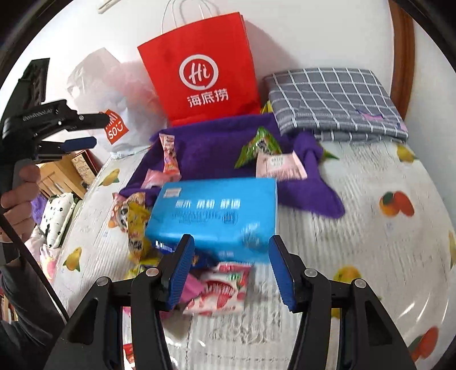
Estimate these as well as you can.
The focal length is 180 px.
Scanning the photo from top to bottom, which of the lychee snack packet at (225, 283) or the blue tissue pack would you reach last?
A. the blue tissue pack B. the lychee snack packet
B. the lychee snack packet
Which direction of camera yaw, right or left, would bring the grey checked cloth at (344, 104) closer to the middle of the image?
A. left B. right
B. right
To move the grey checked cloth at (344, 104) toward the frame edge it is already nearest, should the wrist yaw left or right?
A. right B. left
B. left
